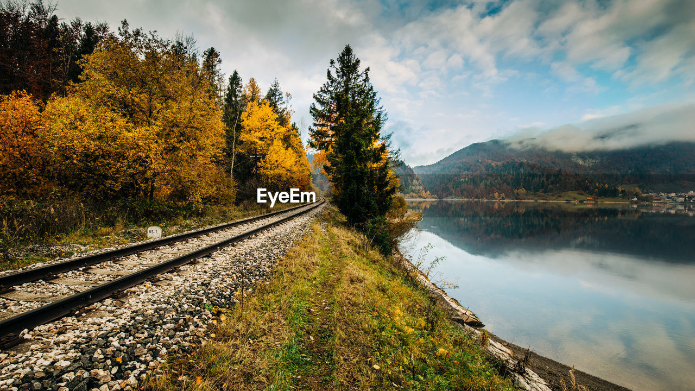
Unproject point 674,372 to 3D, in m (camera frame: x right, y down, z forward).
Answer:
(12.42, 6.74, 9.30)

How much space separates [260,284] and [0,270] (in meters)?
5.47

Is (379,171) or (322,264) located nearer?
(322,264)

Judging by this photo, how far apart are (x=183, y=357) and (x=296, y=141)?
32058mm

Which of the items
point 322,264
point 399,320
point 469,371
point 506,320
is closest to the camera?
point 469,371

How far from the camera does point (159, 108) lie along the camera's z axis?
12.5 metres

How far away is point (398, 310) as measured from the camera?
5859 millimetres

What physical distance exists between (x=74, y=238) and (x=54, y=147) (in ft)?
14.9

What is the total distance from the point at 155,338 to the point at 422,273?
38.7 feet

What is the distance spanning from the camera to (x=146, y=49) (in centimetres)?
1276

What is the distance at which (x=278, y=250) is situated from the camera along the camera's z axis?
9.04 metres

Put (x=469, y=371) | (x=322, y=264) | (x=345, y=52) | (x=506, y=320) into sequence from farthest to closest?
(x=345, y=52), (x=506, y=320), (x=322, y=264), (x=469, y=371)

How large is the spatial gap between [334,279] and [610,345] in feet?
43.3

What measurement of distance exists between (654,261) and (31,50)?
65.8m

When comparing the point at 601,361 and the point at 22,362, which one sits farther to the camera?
the point at 601,361

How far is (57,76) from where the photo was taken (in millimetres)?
23062

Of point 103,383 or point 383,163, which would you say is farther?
point 383,163

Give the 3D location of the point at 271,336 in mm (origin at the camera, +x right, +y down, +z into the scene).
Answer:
(-1345, 2511, 4340)

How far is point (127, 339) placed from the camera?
10.9ft

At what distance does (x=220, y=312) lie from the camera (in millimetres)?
4703

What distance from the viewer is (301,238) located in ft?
37.6

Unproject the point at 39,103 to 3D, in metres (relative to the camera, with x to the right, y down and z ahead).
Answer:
(-17.56, -5.25, 13.95)

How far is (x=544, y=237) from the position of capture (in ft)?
130
